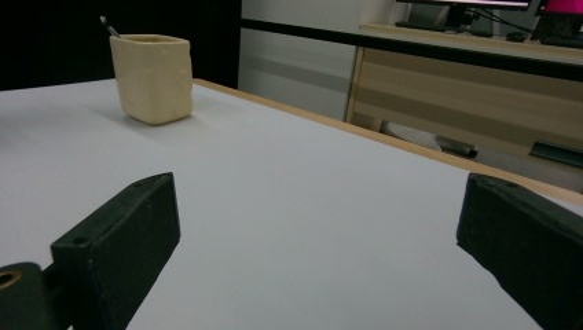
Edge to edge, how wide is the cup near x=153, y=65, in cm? Close to 9.7 centimetres.
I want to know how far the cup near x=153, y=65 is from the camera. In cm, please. About 37.5 centimetres from the camera.
